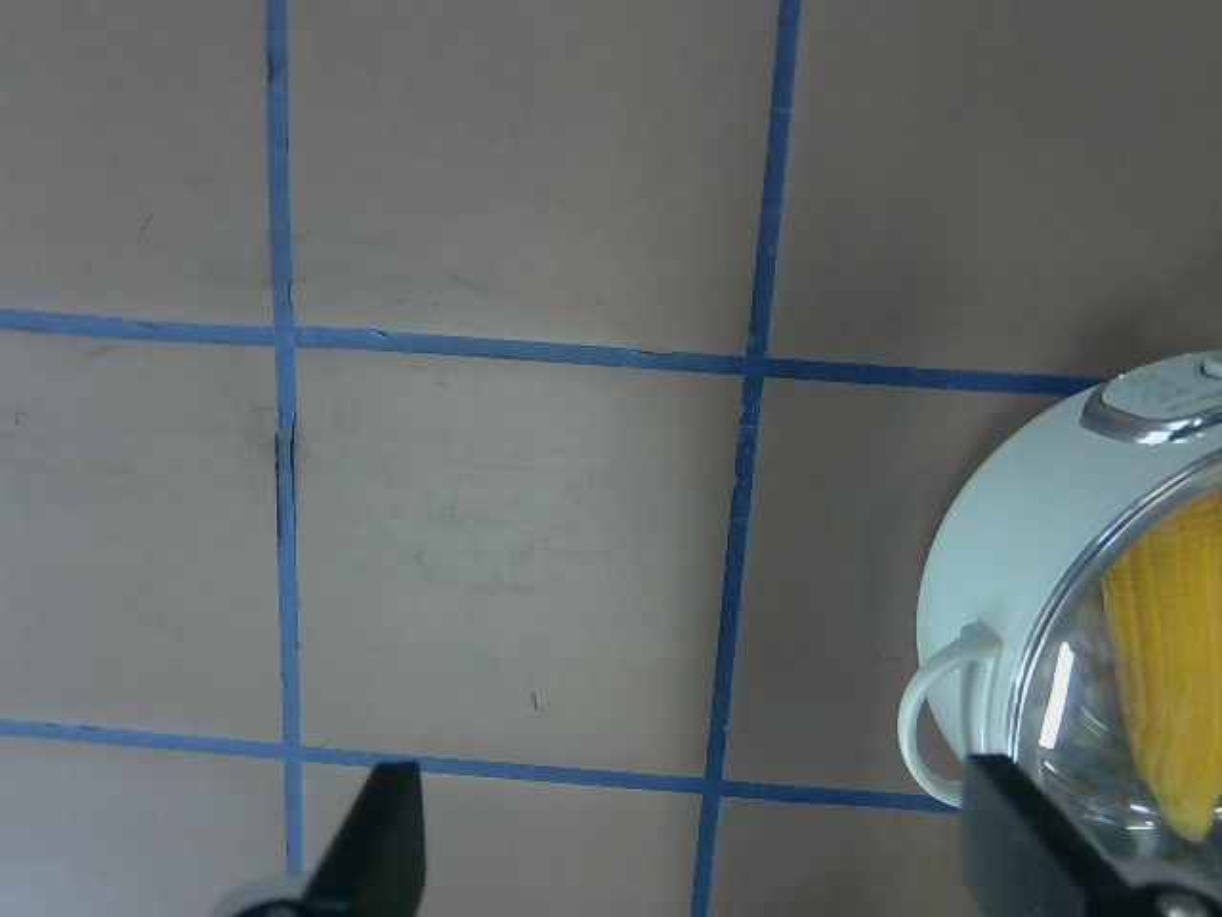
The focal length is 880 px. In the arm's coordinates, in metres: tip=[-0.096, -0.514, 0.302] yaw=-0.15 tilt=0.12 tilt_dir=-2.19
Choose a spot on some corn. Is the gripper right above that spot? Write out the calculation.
Corn: pixel (1165, 587)
Going straight down, the gripper lands at: (671, 450)
Offset right in the picture ≈ 0.204 m
Offset up in the picture ≈ -0.041 m
Picture right, in the arm's axes = (cos(yaw), sin(yaw)) = (cos(-0.15), sin(-0.15)) = (0.989, -0.149)
Picture up, in the arm's axes = (-sin(yaw), cos(yaw)) = (0.149, 0.989)
Move = offset right × picture right + offset up × picture up = 0.204 × (0.989, -0.149) + (-0.041) × (0.149, 0.989) = (0.196, -0.071) m
Goal = tip + move = (-0.096, -0.514) + (0.196, -0.071) = (0.100, -0.585) m
Length of the move = √(0.196² + (-0.071)²) = 0.208 m
Lined up (within 0.02 m)? 0.208 ≥ 0.02, so no
